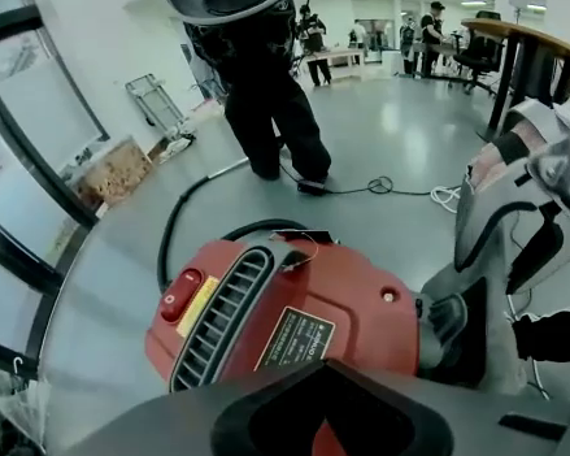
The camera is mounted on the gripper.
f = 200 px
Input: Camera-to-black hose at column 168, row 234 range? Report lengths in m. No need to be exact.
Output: 1.0 m
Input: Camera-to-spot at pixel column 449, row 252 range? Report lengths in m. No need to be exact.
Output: 0.6 m
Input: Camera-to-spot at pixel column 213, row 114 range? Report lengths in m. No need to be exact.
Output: 3.2 m
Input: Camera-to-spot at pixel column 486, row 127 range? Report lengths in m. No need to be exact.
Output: 1.1 m
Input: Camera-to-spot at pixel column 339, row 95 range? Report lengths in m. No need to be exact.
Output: 2.2 m
